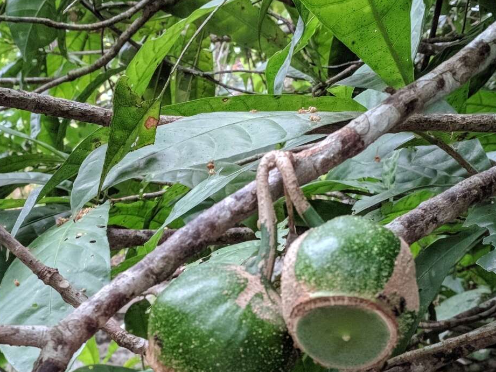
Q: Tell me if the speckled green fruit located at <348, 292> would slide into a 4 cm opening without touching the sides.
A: no
